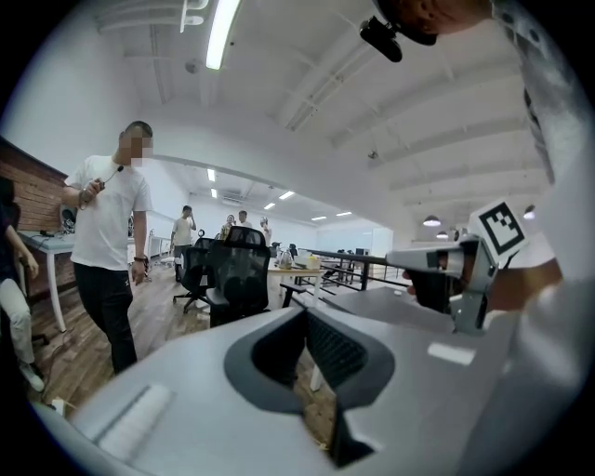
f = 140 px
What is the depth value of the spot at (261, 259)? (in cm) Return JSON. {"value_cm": 119.8}
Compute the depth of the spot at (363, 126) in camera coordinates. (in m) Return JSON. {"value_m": 2.326}
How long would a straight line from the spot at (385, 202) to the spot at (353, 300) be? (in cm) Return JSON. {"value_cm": 493.9}
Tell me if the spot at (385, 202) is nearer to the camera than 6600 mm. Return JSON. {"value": true}
